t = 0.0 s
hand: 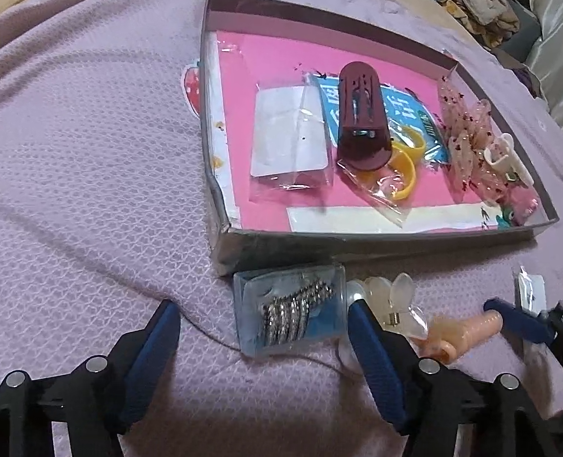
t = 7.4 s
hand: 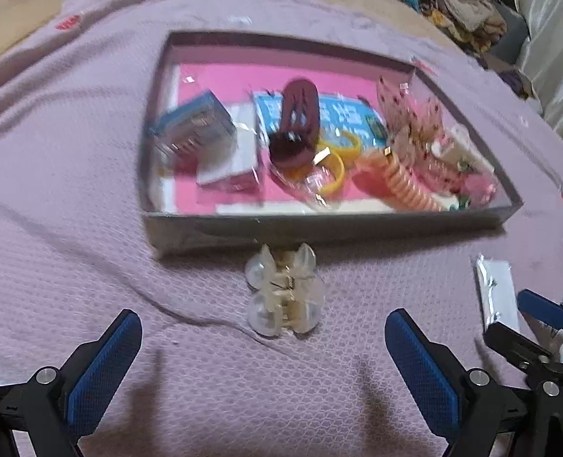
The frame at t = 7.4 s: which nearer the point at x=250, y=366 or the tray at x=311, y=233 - The point at x=250, y=366
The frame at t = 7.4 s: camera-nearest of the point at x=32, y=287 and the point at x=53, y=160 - The point at x=32, y=287
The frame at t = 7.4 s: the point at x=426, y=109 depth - 241 mm
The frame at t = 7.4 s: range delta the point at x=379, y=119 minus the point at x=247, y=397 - 144 mm
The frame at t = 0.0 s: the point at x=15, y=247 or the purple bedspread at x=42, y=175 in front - The point at x=15, y=247
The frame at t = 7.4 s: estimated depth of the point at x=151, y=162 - 163 mm
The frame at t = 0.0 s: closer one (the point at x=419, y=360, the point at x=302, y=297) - The point at x=419, y=360
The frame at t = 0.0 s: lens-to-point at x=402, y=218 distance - 171 mm
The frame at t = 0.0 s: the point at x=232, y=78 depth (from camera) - 191 mm
